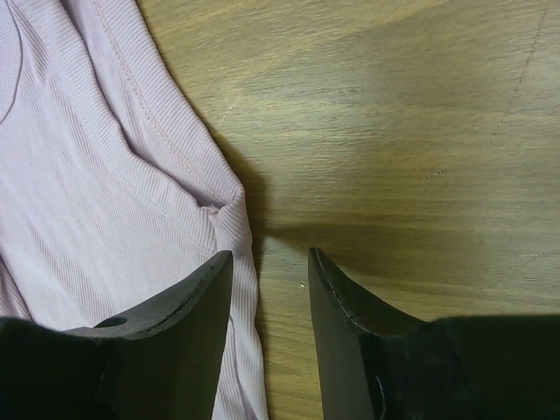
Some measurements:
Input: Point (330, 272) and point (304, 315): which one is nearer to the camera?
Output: point (330, 272)
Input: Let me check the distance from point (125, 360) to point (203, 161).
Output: approx. 4.9 inches
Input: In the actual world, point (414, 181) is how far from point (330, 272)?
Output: approx. 1.9 inches
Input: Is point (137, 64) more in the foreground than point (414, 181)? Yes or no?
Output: no
